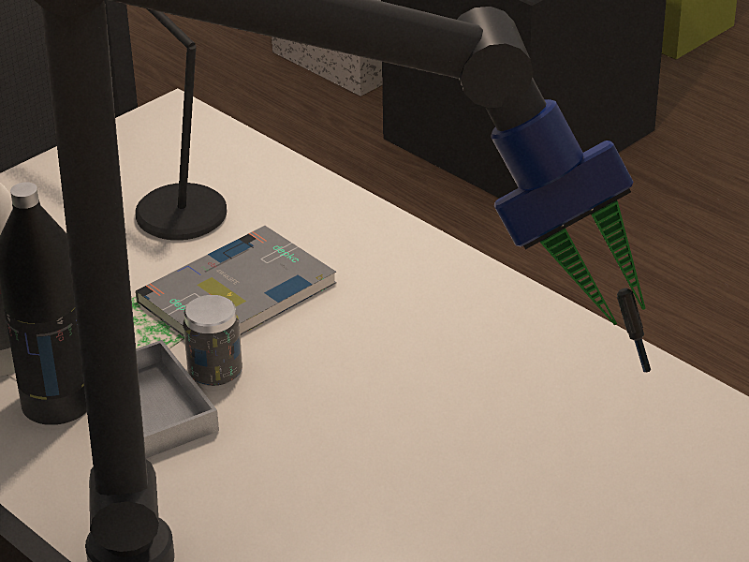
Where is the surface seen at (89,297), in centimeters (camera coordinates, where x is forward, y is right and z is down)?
(173.5, -27.6, 1.6)

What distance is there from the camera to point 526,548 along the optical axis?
1.988 metres

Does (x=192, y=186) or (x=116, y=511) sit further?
(x=192, y=186)

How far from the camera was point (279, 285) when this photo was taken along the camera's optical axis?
2.357 metres

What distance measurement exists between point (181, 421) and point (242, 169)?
606 mm

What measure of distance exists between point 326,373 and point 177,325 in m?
0.212

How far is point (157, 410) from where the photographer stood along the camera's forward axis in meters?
2.181

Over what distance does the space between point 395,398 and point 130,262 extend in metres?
0.462

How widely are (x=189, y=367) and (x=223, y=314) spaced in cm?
9.0

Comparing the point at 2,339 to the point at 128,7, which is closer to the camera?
the point at 2,339

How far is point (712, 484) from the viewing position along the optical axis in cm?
206.6

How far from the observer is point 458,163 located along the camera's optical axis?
3.686 meters

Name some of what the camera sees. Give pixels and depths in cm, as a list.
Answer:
- book (242, 277): 237.2 cm
- screwdriver (633, 323): 187.1 cm

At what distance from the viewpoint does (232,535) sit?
2.013 meters

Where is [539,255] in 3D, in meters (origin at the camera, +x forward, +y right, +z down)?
(3.484, 0.321, -0.050)

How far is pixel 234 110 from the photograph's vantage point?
12.942 ft

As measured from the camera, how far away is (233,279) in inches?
93.25

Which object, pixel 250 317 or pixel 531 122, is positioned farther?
pixel 250 317
